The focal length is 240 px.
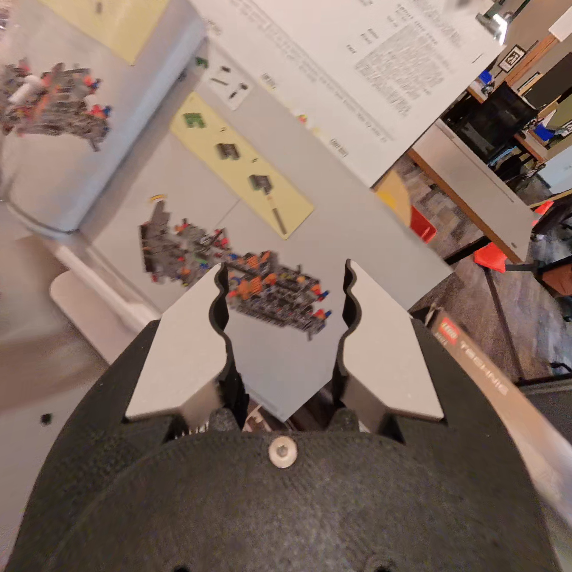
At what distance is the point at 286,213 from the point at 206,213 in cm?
6.4

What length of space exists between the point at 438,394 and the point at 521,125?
3.492 meters

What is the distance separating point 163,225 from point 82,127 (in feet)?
0.262

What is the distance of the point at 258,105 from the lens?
18.1 centimetres

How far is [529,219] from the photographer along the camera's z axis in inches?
55.92

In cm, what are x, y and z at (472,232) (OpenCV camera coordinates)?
(224.7, -63.9, 288.5)

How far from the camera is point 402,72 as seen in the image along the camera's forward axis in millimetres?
193

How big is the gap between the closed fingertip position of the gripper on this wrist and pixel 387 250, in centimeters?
8.5

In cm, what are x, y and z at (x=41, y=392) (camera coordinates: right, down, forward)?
(-28.8, 12.5, 28.3)

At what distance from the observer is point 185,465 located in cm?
4.7

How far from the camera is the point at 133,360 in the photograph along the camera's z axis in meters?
0.073

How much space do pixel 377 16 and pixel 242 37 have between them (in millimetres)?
116

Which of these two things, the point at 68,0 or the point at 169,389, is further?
the point at 68,0

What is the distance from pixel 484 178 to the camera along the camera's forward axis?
1.394 metres

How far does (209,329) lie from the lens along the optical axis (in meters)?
0.084

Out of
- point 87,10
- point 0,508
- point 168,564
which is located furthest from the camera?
point 0,508

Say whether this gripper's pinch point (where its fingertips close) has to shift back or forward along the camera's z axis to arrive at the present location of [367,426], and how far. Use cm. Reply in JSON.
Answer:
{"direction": "back", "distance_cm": 8.3}

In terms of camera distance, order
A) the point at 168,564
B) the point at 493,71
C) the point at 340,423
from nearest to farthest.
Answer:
the point at 168,564, the point at 340,423, the point at 493,71

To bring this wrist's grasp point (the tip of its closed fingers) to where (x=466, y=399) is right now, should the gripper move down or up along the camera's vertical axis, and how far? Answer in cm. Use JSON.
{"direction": "down", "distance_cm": 4.5}

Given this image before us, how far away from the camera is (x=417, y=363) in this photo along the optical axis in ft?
0.240

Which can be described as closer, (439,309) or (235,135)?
(235,135)

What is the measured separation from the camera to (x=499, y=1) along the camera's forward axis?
4600 mm

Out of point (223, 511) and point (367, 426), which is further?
point (367, 426)

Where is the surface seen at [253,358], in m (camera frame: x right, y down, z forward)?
(-0.028, 0.062, 0.206)

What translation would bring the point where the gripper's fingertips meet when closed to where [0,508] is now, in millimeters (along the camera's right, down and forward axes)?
(-281, 234, 83)

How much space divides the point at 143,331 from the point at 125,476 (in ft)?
0.154

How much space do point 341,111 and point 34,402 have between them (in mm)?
437
